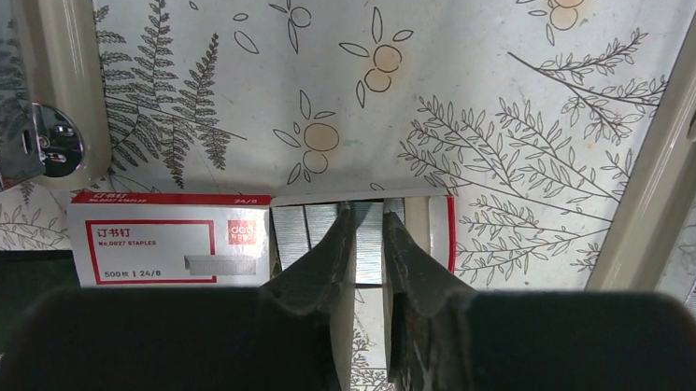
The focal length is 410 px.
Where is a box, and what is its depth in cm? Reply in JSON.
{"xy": [151, 239], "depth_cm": 14.5}
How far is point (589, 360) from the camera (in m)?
0.030
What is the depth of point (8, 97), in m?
0.121
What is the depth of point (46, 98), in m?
0.135
